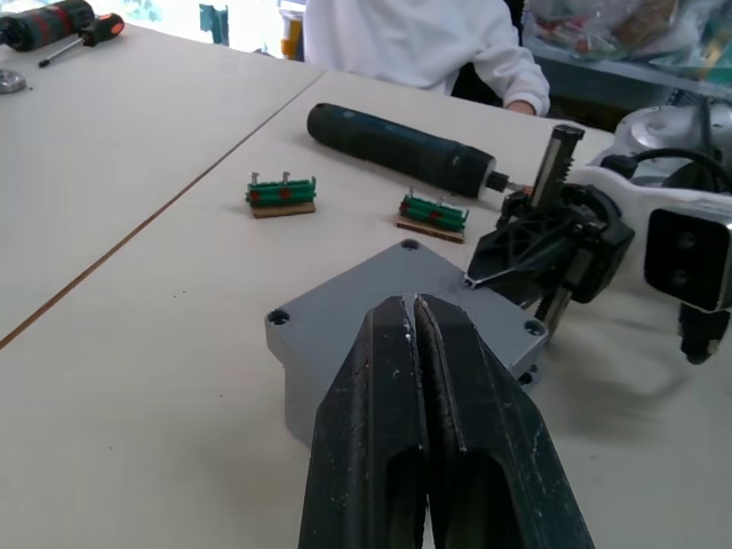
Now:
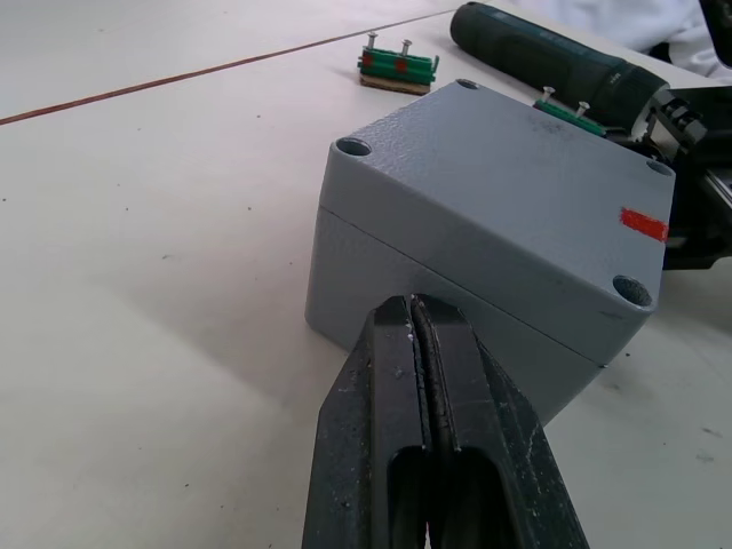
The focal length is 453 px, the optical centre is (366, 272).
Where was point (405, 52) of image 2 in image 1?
[285, 180]
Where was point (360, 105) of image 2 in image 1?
[262, 240]
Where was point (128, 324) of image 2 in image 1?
out of view
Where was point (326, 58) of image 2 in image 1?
[213, 195]
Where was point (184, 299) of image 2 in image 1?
[210, 513]
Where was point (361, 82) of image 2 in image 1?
[255, 216]
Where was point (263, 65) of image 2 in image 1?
[161, 224]
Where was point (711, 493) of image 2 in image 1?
[605, 503]
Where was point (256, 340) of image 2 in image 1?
[282, 525]
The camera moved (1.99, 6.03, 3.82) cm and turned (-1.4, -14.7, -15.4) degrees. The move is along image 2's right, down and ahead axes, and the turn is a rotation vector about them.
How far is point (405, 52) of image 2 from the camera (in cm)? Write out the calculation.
In image 1: (285, 180)
Lens distortion: small
Corrected for the turn = (285, 180) rotated by (1.4, 14.7, 15.4) degrees = (429, 166)
Parallax in y = 166 - 52 = 114 px
Pixels from centre = 166 - 272 = -106 px
Depth = (focal length · move down - pixels from centre · move ahead) / parallax = (453 · 6.03 - (-106) · 3.82) / 114 = (2731.59 - (-404.92)) / 114 = 3136.51 / 114 = 27.5 cm
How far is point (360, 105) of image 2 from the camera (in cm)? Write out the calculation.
In image 1: (262, 240)
Lens distortion: small
Corrected for the turn = (262, 240) rotated by (1.4, 14.7, 15.4) degrees = (392, 219)
Parallax in y = 219 - 105 = 114 px
Pixels from centre = 219 - 272 = -53 px
Depth = (focal length · move down - pixels from centre · move ahead) / parallax = (453 · 6.03 - (-53) · 3.82) / 114 = (2731.59 - (-202.46)) / 114 = 2934.05 / 114 = 25.7 cm
